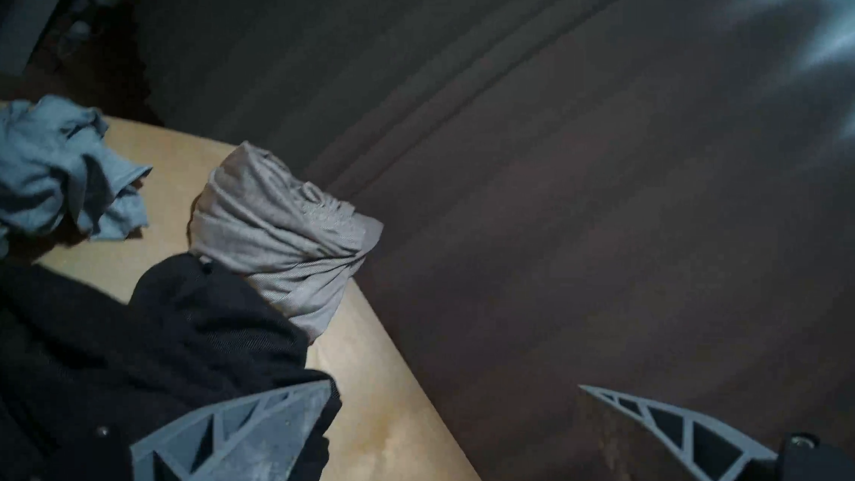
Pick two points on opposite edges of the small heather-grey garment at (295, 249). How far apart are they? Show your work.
True size ≈ 18.7 cm
Edge pixels: (203, 192), (346, 282)
Size in pixels = √((346 - 203)² + (282 - 192)²) = 169 px
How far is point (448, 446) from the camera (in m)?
0.541
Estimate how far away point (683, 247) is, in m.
0.942
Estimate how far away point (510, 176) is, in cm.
104.5
